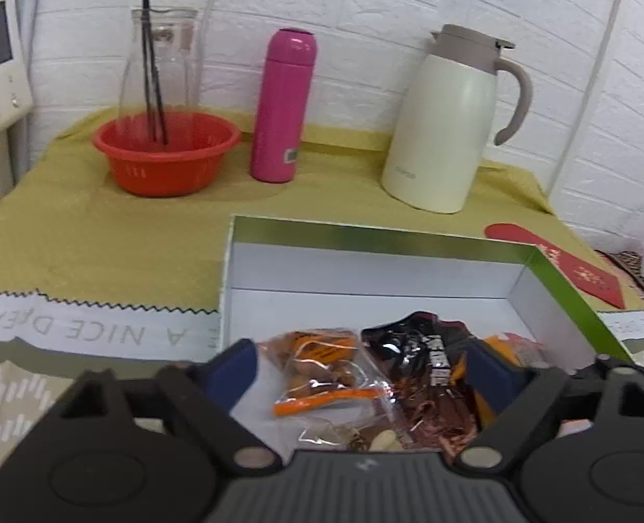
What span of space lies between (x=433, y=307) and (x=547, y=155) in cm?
49.9

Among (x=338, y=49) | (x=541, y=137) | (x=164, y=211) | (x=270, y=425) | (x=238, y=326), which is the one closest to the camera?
(x=270, y=425)

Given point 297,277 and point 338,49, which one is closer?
point 297,277

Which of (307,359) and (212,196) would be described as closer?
(307,359)

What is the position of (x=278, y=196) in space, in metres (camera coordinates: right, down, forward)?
(-0.053, -0.079, 0.468)

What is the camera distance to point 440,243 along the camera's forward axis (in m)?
0.31

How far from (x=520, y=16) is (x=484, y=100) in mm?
212

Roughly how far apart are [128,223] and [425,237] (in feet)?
0.94

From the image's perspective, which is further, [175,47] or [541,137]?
[541,137]

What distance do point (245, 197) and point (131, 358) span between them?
0.851 feet

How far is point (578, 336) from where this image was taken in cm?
26.6

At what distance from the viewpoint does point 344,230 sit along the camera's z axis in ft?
0.95

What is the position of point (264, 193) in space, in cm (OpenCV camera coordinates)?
(-7.1, -8.2, 46.6)

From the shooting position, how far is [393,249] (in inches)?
12.05

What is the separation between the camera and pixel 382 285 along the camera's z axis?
32.6cm

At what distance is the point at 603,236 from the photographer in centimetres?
76.9

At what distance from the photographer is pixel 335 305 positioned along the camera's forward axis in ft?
1.03

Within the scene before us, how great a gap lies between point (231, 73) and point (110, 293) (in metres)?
0.36

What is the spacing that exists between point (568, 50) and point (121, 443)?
2.488 feet

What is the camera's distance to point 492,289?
1.154ft

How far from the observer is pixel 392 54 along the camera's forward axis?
0.50 m

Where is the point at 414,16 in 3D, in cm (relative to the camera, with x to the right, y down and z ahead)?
(12.4, -35.5, 46.6)

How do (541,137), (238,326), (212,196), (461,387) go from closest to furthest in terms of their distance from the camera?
1. (461,387)
2. (238,326)
3. (212,196)
4. (541,137)
